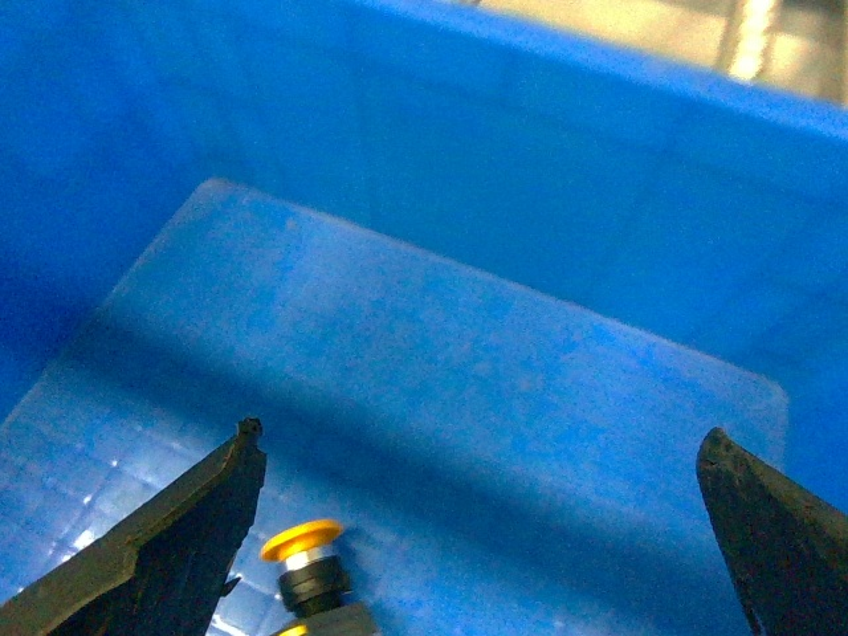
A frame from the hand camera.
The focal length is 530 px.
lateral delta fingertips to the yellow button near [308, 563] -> 6.3 cm to the left
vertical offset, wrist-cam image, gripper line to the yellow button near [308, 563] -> 12.8 cm down
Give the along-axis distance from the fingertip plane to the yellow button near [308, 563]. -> 7.0 cm
